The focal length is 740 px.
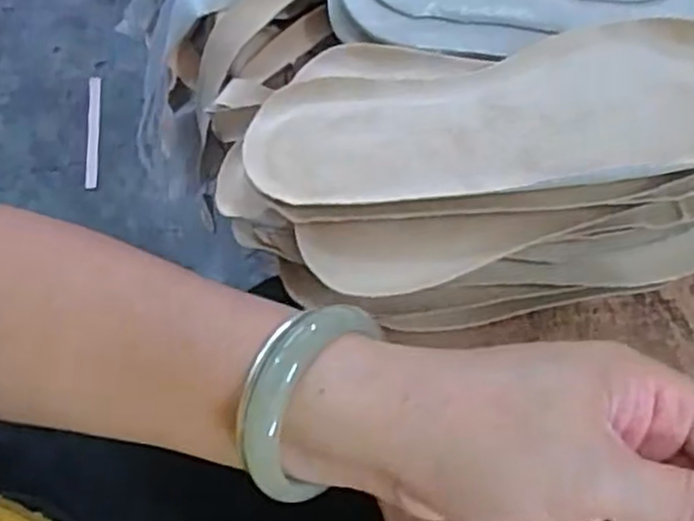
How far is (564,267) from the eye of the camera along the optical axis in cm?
34.2

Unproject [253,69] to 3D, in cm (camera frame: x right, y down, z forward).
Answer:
(-5.6, -11.4, 43.2)

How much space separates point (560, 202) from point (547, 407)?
12.8 cm

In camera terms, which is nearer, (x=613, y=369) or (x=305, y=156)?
(x=613, y=369)

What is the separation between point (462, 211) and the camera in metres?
0.31

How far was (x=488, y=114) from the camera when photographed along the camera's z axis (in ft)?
1.10

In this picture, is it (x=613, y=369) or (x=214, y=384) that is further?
(x=214, y=384)

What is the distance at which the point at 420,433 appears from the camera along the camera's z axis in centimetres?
22.2

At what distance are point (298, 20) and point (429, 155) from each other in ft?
0.54

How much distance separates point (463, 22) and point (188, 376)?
0.26 meters

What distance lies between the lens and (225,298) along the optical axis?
27.8 centimetres

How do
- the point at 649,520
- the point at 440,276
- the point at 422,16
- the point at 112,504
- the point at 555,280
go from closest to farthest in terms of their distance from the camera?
the point at 649,520 < the point at 440,276 < the point at 555,280 < the point at 422,16 < the point at 112,504

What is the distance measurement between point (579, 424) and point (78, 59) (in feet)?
4.70

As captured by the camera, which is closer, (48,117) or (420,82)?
(420,82)

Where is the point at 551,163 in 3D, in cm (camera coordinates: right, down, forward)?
(8.9, -4.2, 32.0)

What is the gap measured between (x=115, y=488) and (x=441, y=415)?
0.30 meters

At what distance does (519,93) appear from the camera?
0.34m

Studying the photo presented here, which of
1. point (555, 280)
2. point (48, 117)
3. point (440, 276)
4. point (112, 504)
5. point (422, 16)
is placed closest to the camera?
point (440, 276)

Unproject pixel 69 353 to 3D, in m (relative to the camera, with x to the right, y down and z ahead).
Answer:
(-0.104, 0.034, 0.274)

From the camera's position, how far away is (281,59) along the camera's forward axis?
43.0 cm

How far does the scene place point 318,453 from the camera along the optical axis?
0.25m

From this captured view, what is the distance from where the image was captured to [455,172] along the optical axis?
1.038 feet

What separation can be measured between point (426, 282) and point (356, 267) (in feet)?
0.10
